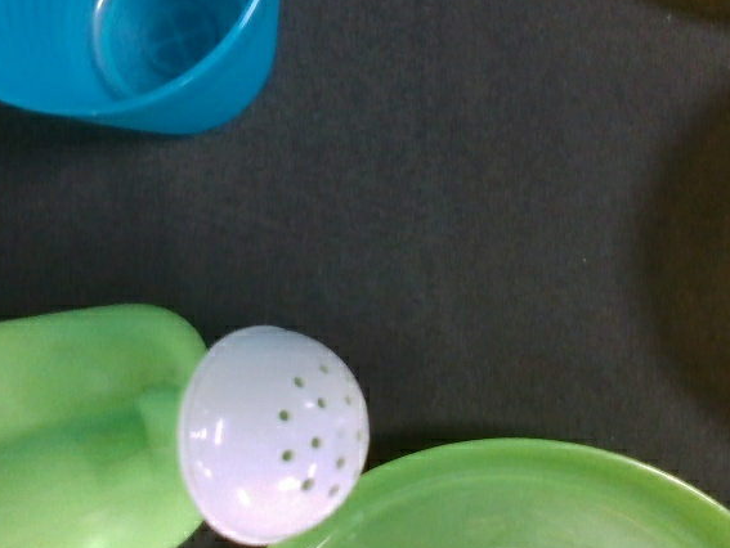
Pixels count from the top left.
| nearest pick (the spot at pixel (330,315), the spot at pixel (238,494)) | the spot at pixel (238,494) |
| the spot at pixel (605,353) depth from viewpoint | 9.2 in |
| farther from camera (the spot at pixel (545,193) vs the spot at pixel (12,484)) | the spot at pixel (545,193) |
| the spot at pixel (466,328) z distance from camera | 9.2 in |
| the spot at pixel (545,193) ↔ the spot at pixel (238,494) distance | 5.7 in |
| sensor-to-spot at pixel (397,63) distance | 9.2 in |
| true distance the spot at pixel (330,315) to the spot at pixel (605,353) | 3.2 in |
